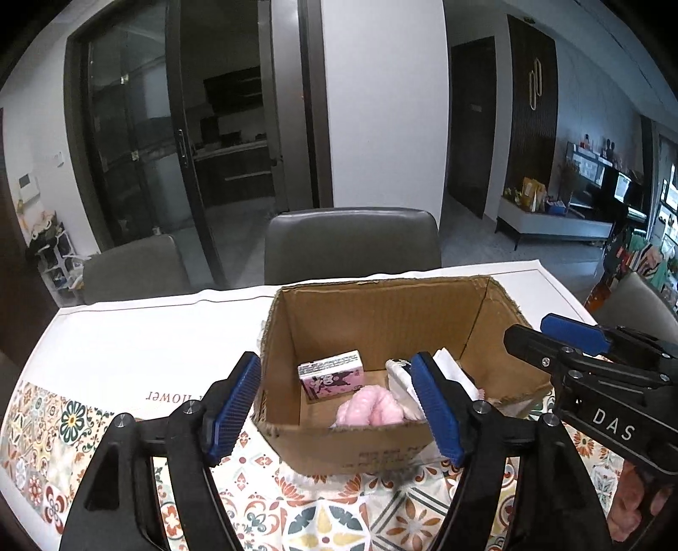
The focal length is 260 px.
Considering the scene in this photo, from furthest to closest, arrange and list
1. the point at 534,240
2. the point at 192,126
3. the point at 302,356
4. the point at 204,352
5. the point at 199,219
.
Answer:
1. the point at 192,126
2. the point at 534,240
3. the point at 199,219
4. the point at 204,352
5. the point at 302,356

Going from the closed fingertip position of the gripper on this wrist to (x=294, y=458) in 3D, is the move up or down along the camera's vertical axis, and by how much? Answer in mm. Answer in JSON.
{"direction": "down", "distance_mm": 100}

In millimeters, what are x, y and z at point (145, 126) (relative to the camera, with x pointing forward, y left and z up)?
(911, 1022, 868)

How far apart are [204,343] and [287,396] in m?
0.23

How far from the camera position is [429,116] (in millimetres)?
969

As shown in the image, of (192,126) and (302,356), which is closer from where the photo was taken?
(302,356)

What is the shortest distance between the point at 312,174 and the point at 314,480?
123.2 centimetres

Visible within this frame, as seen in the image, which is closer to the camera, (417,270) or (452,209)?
(417,270)

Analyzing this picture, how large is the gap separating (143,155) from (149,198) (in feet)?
0.87

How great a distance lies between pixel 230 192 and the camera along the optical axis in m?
2.88

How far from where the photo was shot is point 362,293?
25.4cm

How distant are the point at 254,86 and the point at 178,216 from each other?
2209mm

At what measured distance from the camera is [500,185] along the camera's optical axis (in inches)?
78.45

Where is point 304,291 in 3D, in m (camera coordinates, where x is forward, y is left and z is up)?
(0.250, 0.031, -0.003)

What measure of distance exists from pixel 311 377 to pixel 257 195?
121.75 inches

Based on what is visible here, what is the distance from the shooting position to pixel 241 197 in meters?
2.93

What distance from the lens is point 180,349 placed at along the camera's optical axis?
14.77 inches

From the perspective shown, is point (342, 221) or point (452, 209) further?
point (452, 209)

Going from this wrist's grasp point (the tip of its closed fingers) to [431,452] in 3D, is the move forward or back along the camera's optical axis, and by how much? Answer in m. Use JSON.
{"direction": "forward", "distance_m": 0.052}

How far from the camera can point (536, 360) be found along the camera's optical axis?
10.0cm

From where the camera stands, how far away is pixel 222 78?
214.7cm

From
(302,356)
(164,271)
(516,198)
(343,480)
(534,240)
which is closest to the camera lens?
(343,480)

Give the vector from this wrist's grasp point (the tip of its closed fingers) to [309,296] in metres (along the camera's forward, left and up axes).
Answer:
(0.123, 0.025, 0.027)

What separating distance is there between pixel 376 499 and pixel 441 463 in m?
0.08

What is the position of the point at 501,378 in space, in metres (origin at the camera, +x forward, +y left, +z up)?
(0.224, -0.175, -0.095)

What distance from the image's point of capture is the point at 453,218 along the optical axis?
8.070 ft

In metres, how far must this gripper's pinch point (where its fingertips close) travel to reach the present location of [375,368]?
0.21
